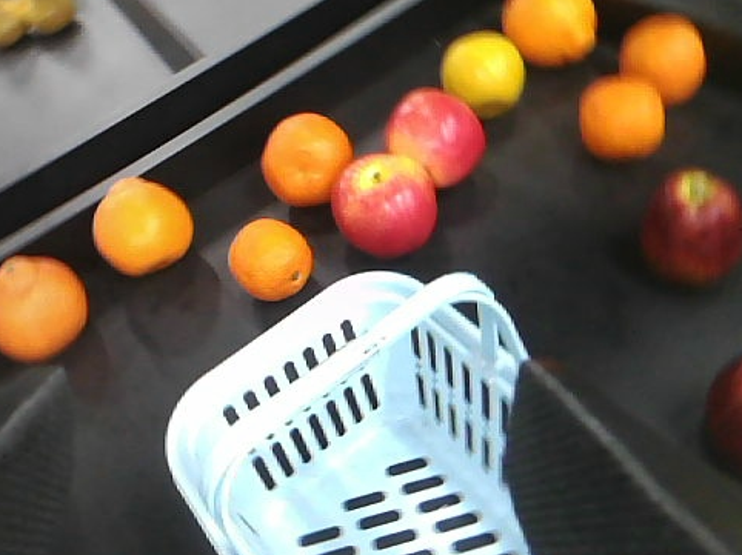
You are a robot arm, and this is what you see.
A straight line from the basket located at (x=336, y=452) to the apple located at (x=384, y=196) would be 21.7 centimeters long.
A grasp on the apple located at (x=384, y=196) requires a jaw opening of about 9.2 centimeters.
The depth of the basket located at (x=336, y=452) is 57.7 centimeters.
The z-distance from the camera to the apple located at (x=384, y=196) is 65.2 centimeters.
